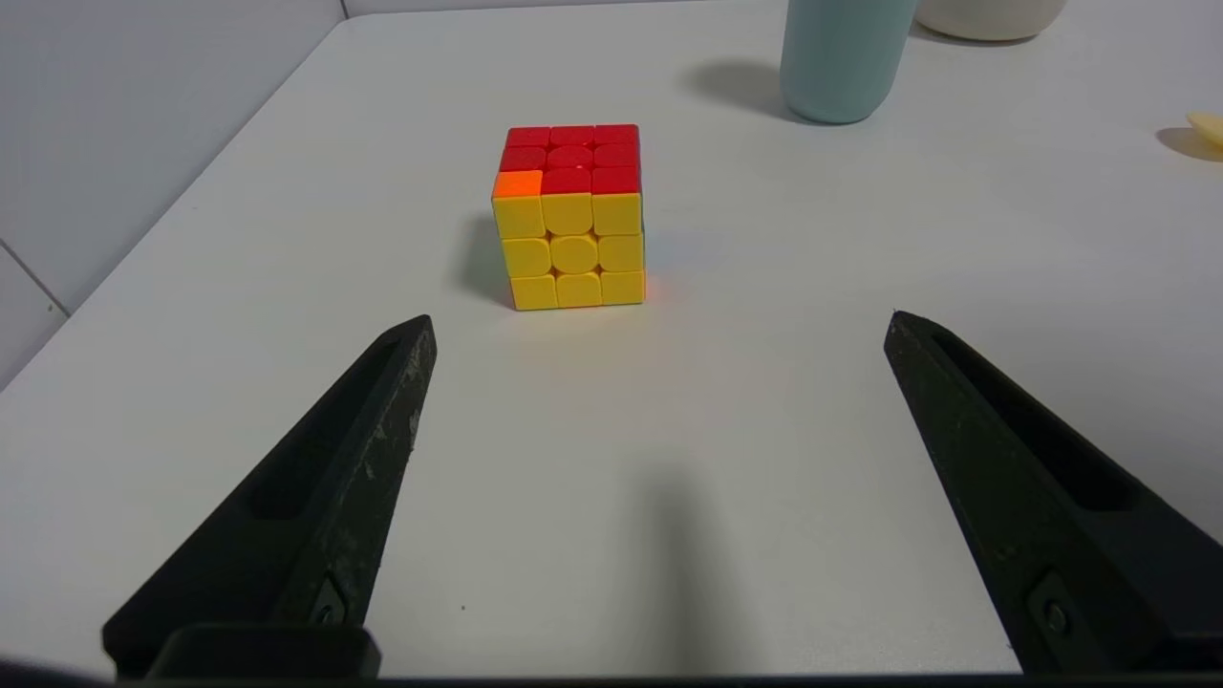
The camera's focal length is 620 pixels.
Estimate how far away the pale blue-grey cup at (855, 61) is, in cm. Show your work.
Physical size ≈ 6.5 cm
Edges: (782, 61), (898, 61)
Apparent size = 898 - 782 = 116 px
Distance from the camera = focal length * physical size / apparent size = 620 * 6.5 / 116 = 34.7 cm
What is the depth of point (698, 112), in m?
0.391
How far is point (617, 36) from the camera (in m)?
0.490
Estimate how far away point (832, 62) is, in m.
0.344
